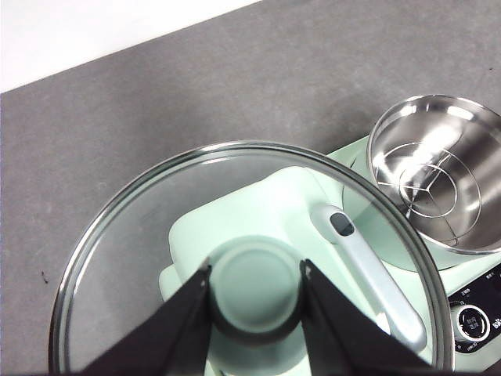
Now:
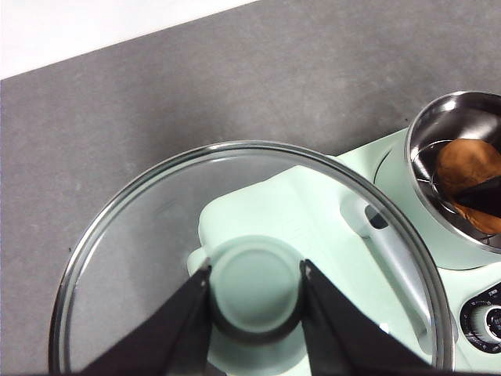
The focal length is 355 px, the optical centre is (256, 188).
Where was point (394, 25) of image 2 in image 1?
[361, 31]
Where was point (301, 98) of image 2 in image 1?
[272, 108]
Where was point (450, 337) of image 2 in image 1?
moved
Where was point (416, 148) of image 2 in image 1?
[380, 153]
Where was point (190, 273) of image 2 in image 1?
[162, 292]
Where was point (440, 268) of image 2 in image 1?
[412, 270]
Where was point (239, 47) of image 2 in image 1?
[208, 60]
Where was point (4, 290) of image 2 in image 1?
out of view
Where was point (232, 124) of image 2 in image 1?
[203, 138]
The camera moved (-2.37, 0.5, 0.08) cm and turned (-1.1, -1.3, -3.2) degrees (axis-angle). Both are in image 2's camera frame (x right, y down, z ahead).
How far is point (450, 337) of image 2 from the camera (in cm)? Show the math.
In image 1: it moved, so can't triangulate
Depth by eye: about 13.9 cm
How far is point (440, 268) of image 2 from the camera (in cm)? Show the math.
In image 1: (412, 270)
Lens distortion: small
Without the rotation = (412, 270) rotated by (1.1, 1.3, 3.2) degrees = (416, 272)
Parallax in x = 416 - 440 = -24 px
Pixels from centre = 416 - 256 = 160 px
Depth = (focal length * move right - pixels from centre * move ahead) / parallax = (355 * (-2.37) - 160 * 0.08) / (-24) = (-841.35 - 12.8) / (-24) = -854.15 / (-24) = 35.6 cm
